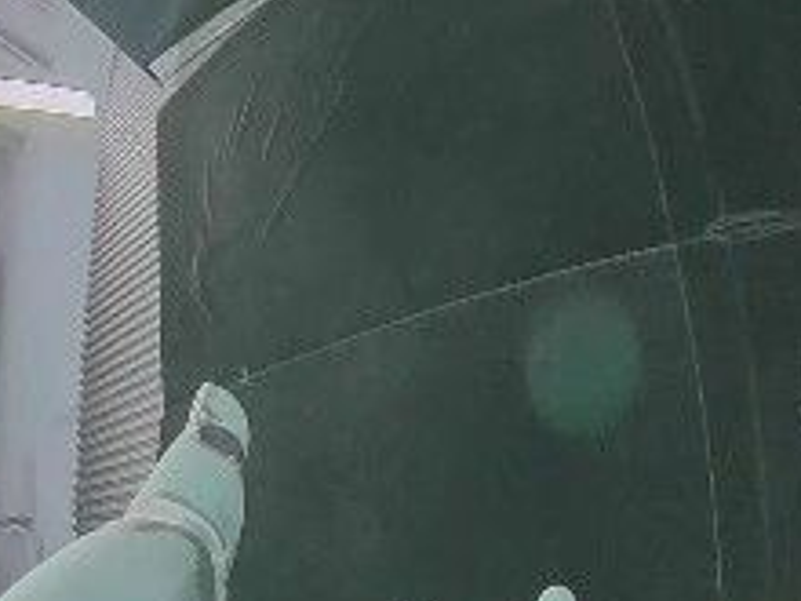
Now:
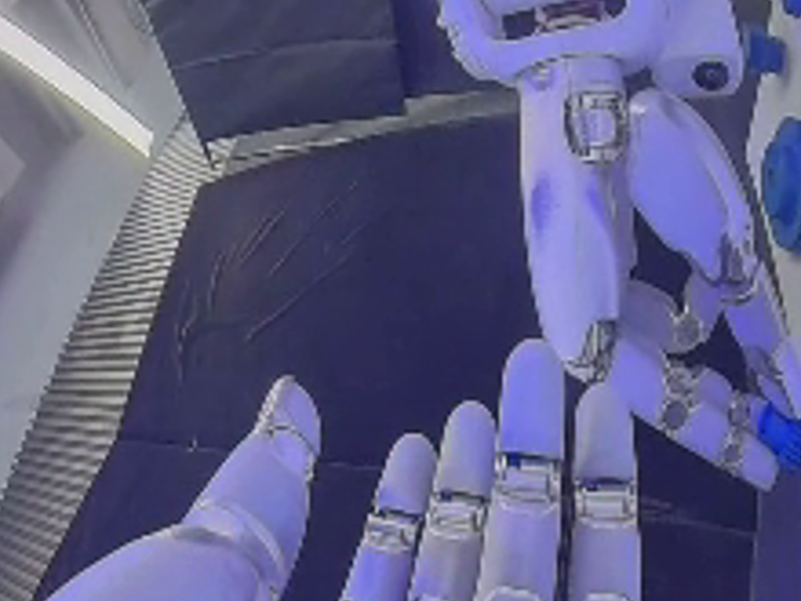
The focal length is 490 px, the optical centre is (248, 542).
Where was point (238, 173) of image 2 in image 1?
[192, 77]
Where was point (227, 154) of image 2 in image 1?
[174, 65]
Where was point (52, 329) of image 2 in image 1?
[68, 333]
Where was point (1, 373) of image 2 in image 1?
[35, 402]
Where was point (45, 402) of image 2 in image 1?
[84, 409]
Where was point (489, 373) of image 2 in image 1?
[533, 142]
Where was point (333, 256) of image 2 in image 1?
[323, 105]
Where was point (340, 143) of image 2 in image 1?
out of view
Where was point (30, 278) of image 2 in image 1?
[30, 298]
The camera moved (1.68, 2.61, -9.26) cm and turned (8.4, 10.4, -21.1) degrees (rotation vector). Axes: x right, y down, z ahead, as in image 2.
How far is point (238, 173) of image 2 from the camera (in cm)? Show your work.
Match in image 1: (192, 77)
Lens distortion: too large to triangulate
Estimated depth ≈ 132.6 cm
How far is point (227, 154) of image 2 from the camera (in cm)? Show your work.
Match in image 1: (174, 65)
Lens distortion: too large to triangulate
Estimated depth ≈ 139.1 cm
